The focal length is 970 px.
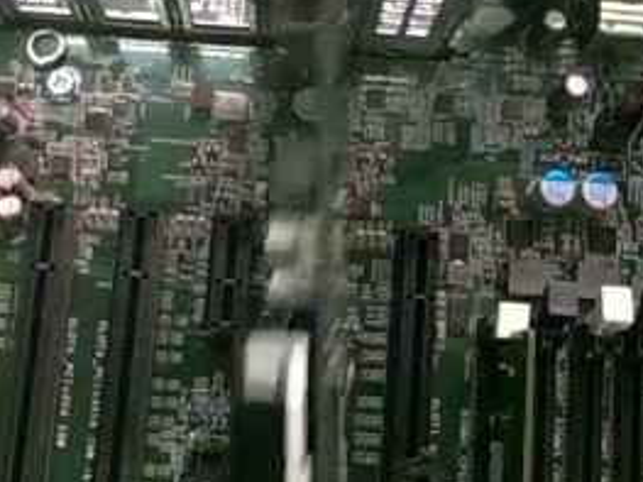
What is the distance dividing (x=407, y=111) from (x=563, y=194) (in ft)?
0.132

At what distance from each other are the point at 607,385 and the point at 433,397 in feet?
0.125

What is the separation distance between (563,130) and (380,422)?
8.0 centimetres

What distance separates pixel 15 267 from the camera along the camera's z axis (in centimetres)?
21.5

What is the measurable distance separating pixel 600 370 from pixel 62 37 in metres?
0.144

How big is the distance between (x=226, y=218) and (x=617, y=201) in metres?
0.090

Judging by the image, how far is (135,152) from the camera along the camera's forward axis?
221 millimetres

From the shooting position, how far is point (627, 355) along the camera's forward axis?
213 mm

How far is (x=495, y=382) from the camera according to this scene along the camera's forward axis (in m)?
0.216

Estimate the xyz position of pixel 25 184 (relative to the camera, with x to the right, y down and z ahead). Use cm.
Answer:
(-6.6, -1.3, 21.2)

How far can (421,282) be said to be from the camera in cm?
21.1

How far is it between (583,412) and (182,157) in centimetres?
10.6

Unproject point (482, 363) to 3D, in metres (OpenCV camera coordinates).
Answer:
(0.036, 0.027, 0.217)

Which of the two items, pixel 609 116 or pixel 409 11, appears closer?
pixel 409 11

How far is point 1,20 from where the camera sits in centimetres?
22.1

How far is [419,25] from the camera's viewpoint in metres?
0.209

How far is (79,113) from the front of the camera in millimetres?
222

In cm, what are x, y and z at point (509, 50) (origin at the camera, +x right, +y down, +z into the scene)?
(4.5, -4.5, 22.9)

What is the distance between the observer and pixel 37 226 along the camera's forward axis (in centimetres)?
21.1
